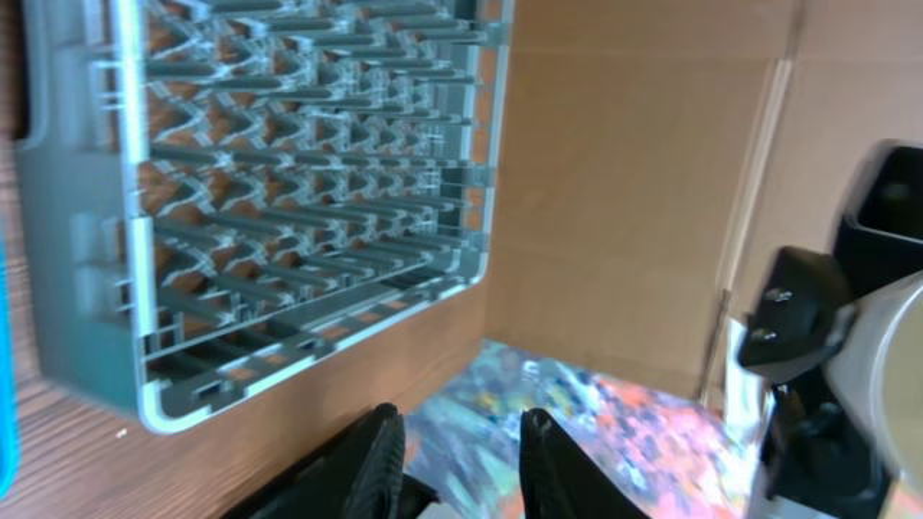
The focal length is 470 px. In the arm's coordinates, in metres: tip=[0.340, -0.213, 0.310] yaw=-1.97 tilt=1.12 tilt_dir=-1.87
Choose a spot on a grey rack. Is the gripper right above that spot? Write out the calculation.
Grey rack: pixel (257, 152)
Going straight down, the gripper lands: left of the picture
Error right in the picture ≈ 0.222 m
Error up in the picture ≈ 0.008 m
Picture right, in the arm's axes = (cos(yaw), sin(yaw)) = (cos(-1.97), sin(-1.97)) = (-0.389, -0.921)
Picture up, in the arm's axes = (-sin(yaw), cos(yaw)) = (0.921, -0.389)
Move = error right * picture right + error up * picture up = 0.222 * (-0.389, -0.921) + 0.008 * (0.921, -0.389) = (-0.079, -0.208) m
New position = tip + move = (0.340, -0.213) + (-0.079, -0.208) = (0.261, -0.421) m
Length of the move = sqrt((-0.079)^2 + (-0.208)^2) = 0.222 m
Lined up (within 0.02 m)? 0.222 >= 0.02, so no
